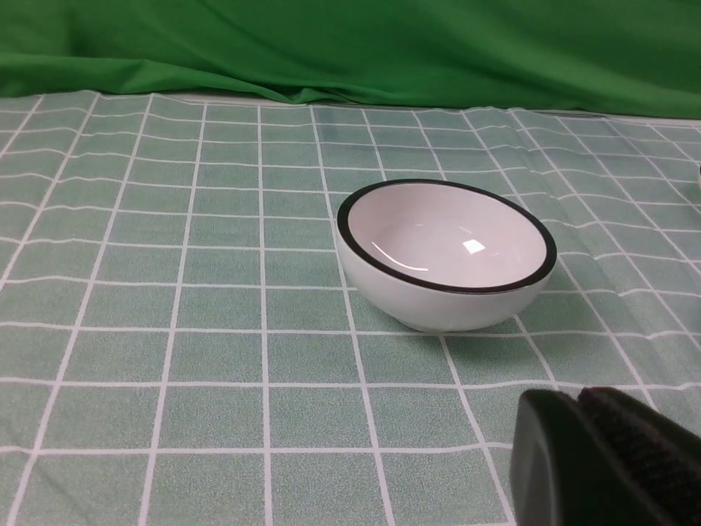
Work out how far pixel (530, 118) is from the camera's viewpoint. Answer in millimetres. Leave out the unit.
629

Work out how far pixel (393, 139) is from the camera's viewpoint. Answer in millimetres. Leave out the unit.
564

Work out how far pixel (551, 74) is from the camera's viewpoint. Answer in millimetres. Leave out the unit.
641

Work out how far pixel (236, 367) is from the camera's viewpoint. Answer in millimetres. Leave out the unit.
318

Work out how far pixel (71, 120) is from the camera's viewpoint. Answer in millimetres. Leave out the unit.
526

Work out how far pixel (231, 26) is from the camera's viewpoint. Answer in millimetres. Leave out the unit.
585

